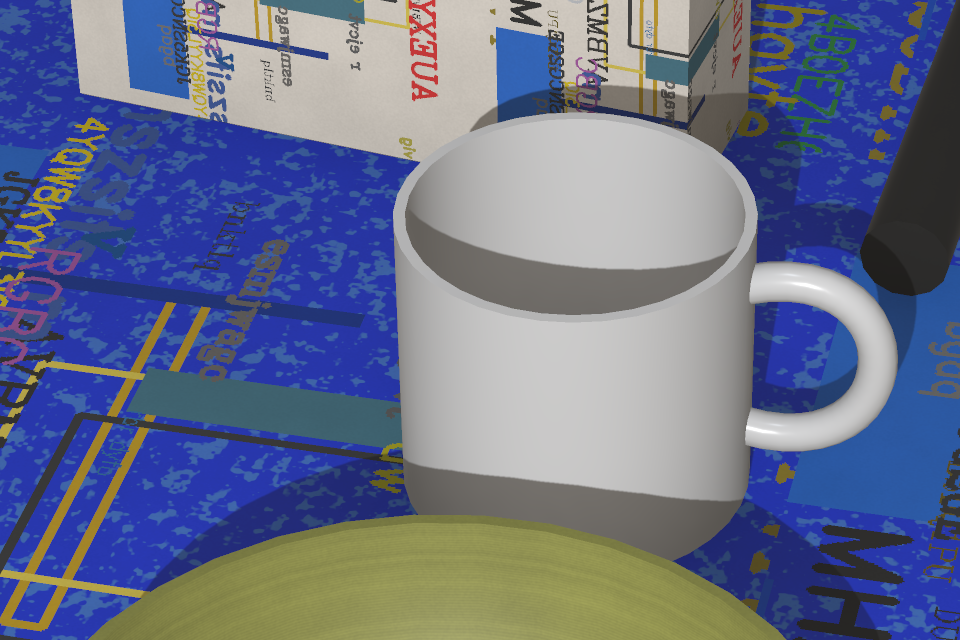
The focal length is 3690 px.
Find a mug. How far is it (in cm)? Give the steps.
Location: (607, 385)
Edges: (396, 292), (893, 383)
Span in the image = √((893 - 396)² + (383 - 292)²) = 505 px
Physical span ≈ 12.6 cm
Depth = focal length × physical span / span in the image = 3690 × 12.6 / 505 = 92.1 cm
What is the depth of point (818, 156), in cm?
107.6
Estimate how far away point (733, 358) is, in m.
0.912
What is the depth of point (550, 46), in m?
1.035
